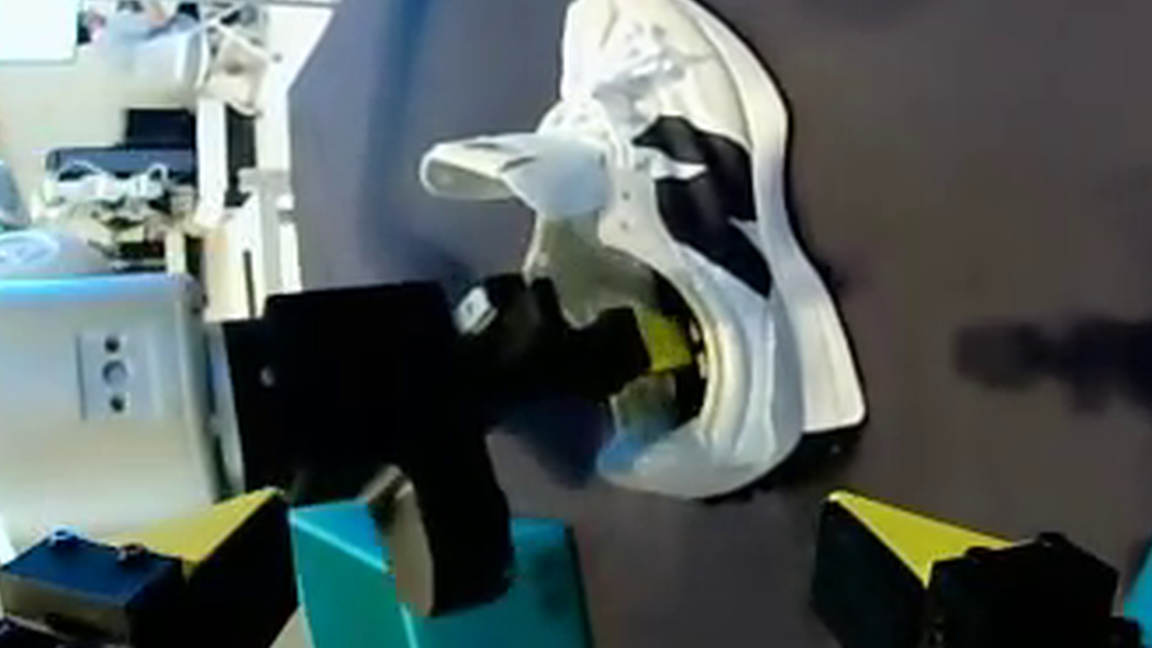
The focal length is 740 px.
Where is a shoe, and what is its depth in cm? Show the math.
Position in the image: (653, 176)
Endpoints: (561, 71), (793, 451)
Size in the image = sqrt((793 - 561)^2 + (451 - 71)^2) = 445 px
Physical size ≈ 21.0 cm
Distance = focal length * physical size / size in the image = 740 * 21.0 / 445 = 34.9 cm
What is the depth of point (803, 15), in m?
0.352
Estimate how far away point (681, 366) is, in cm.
31.6
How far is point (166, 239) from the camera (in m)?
5.095
